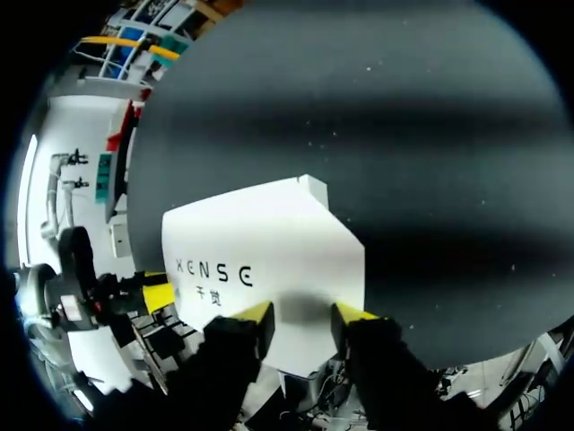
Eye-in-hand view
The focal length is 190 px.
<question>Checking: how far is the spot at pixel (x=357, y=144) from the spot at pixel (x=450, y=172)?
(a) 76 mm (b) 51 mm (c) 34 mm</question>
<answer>a</answer>
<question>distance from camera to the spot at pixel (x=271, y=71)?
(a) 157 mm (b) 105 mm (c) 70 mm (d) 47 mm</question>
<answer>a</answer>
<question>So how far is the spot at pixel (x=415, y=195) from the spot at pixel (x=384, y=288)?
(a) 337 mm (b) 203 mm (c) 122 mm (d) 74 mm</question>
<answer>d</answer>
